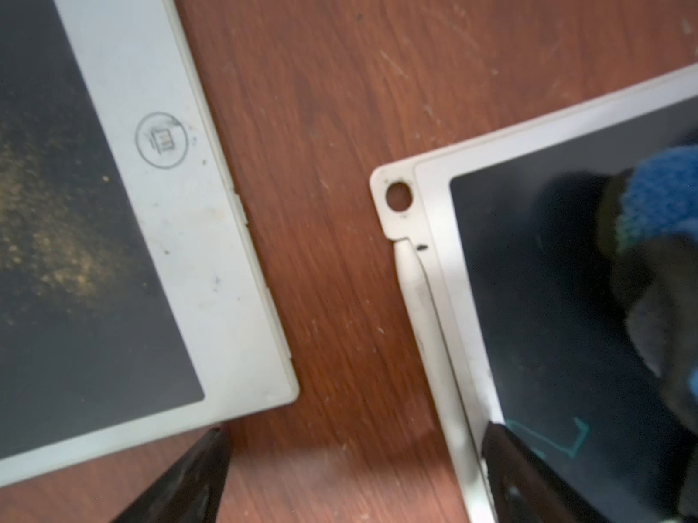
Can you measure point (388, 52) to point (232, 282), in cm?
7.7
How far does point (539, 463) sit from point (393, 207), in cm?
7.4
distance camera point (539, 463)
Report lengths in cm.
7.0
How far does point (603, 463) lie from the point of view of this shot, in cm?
9.9
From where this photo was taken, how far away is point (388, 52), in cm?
8.4
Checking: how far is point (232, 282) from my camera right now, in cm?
8.9
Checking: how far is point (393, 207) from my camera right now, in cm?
8.9
